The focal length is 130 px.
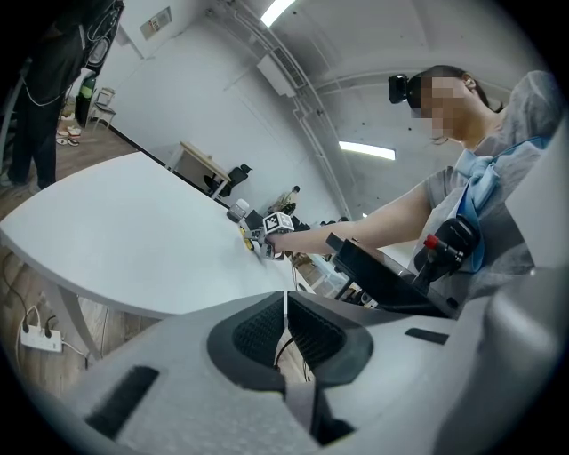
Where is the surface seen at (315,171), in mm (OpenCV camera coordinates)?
(997, -1792, 4120)

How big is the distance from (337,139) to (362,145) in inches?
24.75

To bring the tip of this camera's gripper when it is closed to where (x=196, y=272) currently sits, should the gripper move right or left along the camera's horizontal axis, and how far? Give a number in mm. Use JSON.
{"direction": "left", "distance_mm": 184}

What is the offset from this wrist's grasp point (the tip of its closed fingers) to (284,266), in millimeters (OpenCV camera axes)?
(-5, 139, 526)

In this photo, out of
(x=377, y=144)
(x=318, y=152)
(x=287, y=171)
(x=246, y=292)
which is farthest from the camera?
(x=287, y=171)

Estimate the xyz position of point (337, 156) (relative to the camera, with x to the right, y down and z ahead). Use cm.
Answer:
(170.3, -223.7, 388.7)

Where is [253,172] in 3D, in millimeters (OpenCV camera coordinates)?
(-759, -1339, 3191)

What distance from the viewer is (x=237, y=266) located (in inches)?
14.33

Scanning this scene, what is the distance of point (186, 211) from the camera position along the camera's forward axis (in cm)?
37.0

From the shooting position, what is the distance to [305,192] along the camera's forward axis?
4.376m

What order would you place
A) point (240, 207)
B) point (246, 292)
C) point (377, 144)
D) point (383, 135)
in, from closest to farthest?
1. point (246, 292)
2. point (240, 207)
3. point (383, 135)
4. point (377, 144)

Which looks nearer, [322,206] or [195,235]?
[195,235]

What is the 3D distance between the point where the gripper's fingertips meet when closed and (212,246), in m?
0.314

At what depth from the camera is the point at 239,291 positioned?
0.940 feet

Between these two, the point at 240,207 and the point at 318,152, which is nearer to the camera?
the point at 240,207

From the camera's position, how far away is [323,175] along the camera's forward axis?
4410 millimetres

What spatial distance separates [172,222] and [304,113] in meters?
3.300

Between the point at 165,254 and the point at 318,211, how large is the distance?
210.16 inches

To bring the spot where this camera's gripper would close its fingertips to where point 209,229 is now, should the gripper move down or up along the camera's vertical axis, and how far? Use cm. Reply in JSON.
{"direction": "up", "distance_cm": 4.3}

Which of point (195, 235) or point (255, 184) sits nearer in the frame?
point (195, 235)

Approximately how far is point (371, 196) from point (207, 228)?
18.520 ft

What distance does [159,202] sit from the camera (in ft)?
0.953

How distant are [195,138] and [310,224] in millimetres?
4665

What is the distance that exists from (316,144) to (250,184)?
192.3cm

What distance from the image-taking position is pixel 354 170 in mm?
4122

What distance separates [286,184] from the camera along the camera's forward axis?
3842mm

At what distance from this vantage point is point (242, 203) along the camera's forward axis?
2.019 ft
